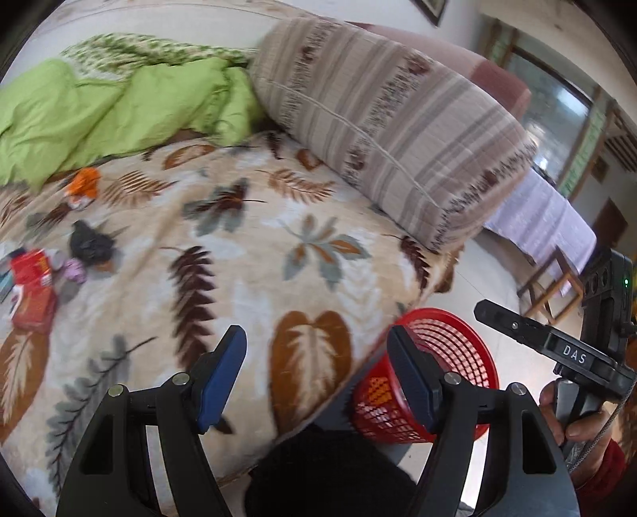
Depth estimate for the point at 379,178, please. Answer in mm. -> 472 mm.
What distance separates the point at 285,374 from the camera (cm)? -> 22.7 cm.
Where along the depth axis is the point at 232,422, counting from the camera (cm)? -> 17.9 cm.
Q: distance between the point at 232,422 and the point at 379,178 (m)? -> 0.481 m.
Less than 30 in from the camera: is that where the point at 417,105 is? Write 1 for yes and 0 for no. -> 1
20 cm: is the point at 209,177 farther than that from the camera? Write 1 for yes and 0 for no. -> 1
